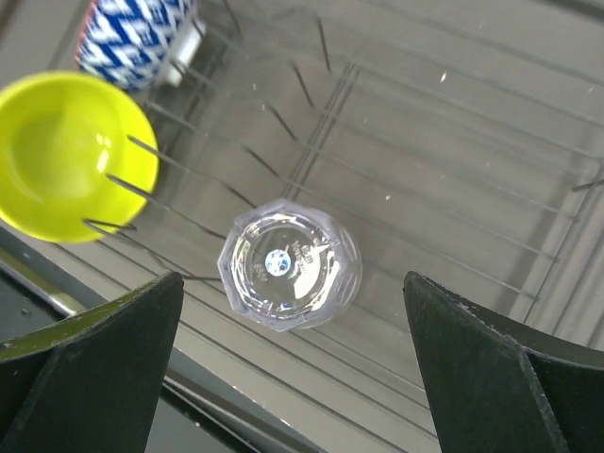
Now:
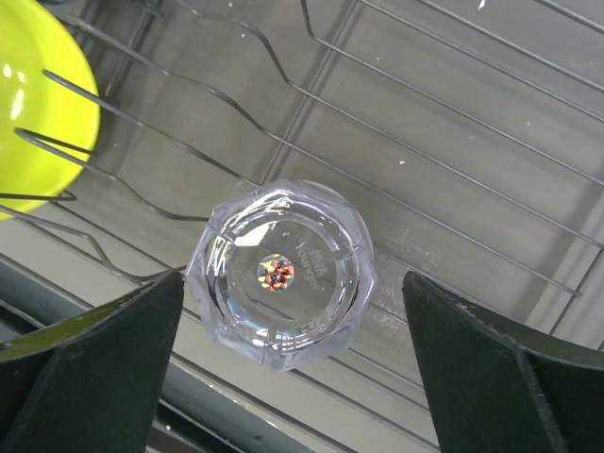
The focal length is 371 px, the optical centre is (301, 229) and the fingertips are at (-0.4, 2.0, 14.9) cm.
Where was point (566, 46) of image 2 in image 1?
[510, 107]
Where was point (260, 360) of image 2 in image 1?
[265, 324]
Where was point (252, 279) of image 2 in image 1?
[262, 268]
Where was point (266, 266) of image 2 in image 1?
[271, 258]
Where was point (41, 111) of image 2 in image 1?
[118, 165]
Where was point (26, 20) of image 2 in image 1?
[113, 102]
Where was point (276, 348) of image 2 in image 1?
[276, 317]
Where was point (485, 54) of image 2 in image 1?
[447, 114]
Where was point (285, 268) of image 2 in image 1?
[284, 259]
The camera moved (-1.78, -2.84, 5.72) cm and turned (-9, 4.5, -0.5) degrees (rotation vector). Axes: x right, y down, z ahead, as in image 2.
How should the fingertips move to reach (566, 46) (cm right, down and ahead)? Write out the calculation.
Same point in image 1: (510, 107)
Lens distortion: small
Corrected for the turn = (510, 107) rotated by (9, -4.5, 0.5) degrees = (487, 47)
Disparity in x = 487 - 566 = -79 px
Pixels from centre = 487 - 301 = 186 px
Depth = (focal length * move right - pixels from centre * move ahead) / disparity = (371 * (-1.78) - 186 * 5.72) / (-79) = (-660.38 - 1063.92) / (-79) = -1724.3 / (-79) = 21.8 cm
Right of the camera: about 15.8 cm
Down from the camera: about -10.9 cm
Offset = (right, down, depth) - fingertips = (15.8, -10.9, 21.8) - (-0.4, 2.0, 14.9) = (16.2, -12.9, 6.9) cm
Is that point where the fingertips would close? no
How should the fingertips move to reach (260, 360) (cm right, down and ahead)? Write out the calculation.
Same point in image 1: (265, 324)
Lens distortion: small
Corrected for the turn = (265, 324) rotated by (9, -4.5, 0.5) degrees = (236, 264)
Disparity in y = 264 - 360 = -96 px
Pixels from centre = 264 - 229 = 35 px
Depth = (focal length * move down - pixels from centre * move ahead) / disparity = (371 * (-2.84) - 35 * 5.72) / (-96) = (-1053.64 - 200.2) / (-96) = -1253.84 / (-96) = 13.1 cm
Right of the camera = (x - centre x) * depth / focal length = (260 - 301) * 13.1 / 371 = -1.4 cm
Down from the camera = (y - centre y) * depth / focal length = (360 - 229) * 13.1 / 371 = 4.6 cm
Offset = (right, down, depth) - fingertips = (-1.4, 4.6, 13.1) - (-0.4, 2.0, 14.9) = (-1.0, 2.6, -1.8) cm
Is that point where the fingertips would close? maybe
